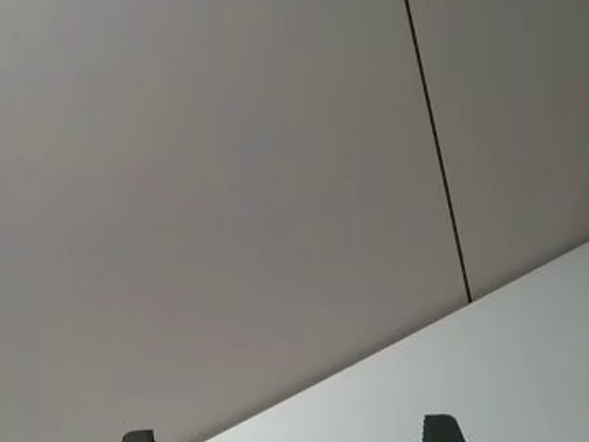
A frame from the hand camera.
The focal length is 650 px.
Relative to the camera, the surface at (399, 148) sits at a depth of 63.1 cm.
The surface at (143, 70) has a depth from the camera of 51.4 cm.
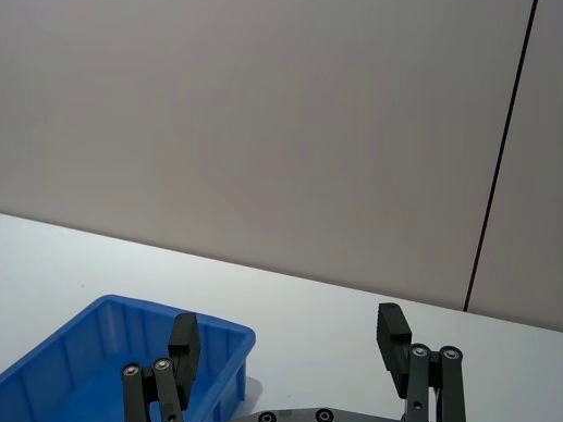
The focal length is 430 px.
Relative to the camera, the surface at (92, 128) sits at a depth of 68.2 cm.
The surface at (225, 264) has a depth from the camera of 66.4 cm.
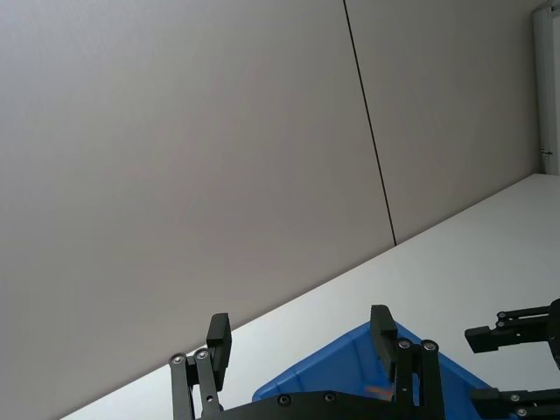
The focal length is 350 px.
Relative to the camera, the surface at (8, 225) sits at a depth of 43.2 cm.
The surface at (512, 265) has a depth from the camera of 52.0 cm.
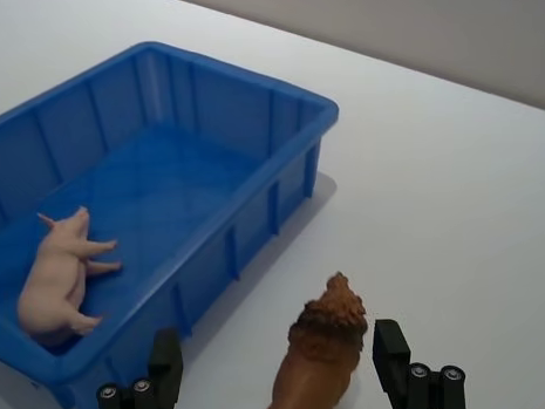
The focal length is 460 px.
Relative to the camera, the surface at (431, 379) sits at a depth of 14.8 cm.
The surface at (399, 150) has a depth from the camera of 39.8 cm.
